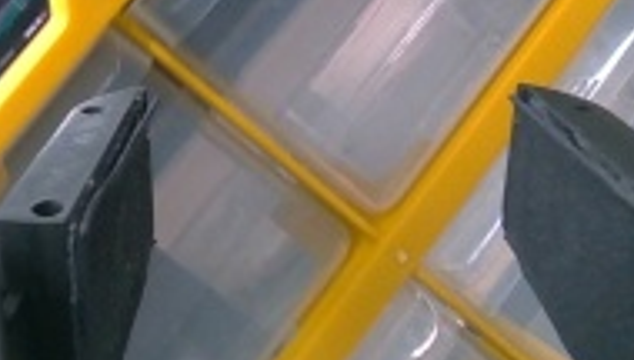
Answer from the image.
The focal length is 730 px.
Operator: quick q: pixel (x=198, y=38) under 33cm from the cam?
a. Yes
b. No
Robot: a
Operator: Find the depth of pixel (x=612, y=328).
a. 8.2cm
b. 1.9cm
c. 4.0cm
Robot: a
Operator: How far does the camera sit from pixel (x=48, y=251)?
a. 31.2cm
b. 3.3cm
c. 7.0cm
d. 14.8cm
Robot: c
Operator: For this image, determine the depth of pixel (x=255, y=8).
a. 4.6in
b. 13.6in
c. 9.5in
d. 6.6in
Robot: d
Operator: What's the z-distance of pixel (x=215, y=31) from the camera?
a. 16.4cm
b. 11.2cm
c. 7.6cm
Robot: a
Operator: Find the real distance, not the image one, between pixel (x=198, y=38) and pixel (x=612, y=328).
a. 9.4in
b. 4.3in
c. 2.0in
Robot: b
